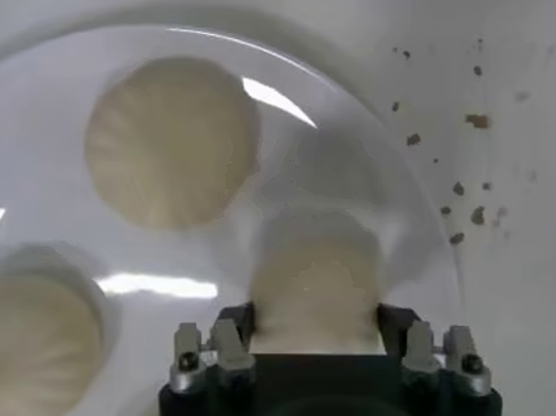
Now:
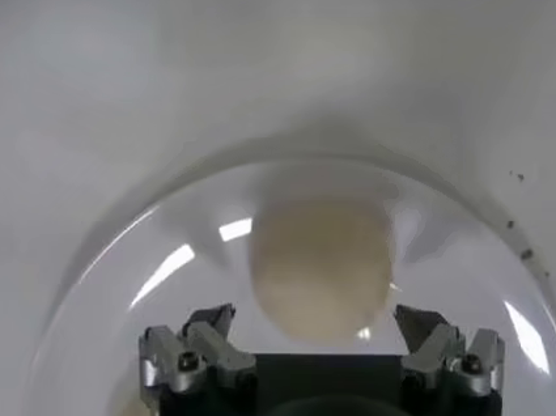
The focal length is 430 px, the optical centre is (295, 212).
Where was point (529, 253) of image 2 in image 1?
[417, 138]
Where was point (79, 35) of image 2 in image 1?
out of view
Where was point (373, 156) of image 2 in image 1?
[242, 34]
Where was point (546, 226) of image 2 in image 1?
[435, 109]
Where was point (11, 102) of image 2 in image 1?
out of view
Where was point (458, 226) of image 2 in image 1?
[332, 106]
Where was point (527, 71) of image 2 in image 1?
out of view
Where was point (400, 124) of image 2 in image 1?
out of view
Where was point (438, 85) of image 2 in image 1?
out of view
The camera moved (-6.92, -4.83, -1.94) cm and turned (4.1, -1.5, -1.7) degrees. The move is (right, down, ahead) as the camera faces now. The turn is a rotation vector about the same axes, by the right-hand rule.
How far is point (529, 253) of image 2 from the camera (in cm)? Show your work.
In image 1: (417, 138)
Lens distortion: small
With the camera's turn undone = (417, 138) rotated by (-4.1, 1.5, 1.7) degrees = (430, 173)
Shift in x = 430 − 529 = -99 px
Pixels from centre = 430 − 295 = 135 px
Depth = (focal length × move right − pixels from centre × move ahead) / shift = (430 × (-6.92) − 135 × (-1.94)) / (-99) = (-2975.6 − (-261.9)) / (-99) = -2713.7 / (-99) = 27.4 cm
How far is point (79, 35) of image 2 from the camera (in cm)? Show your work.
In image 1: out of view, so can't triangulate
Depth by eye ≈ 26.3 cm
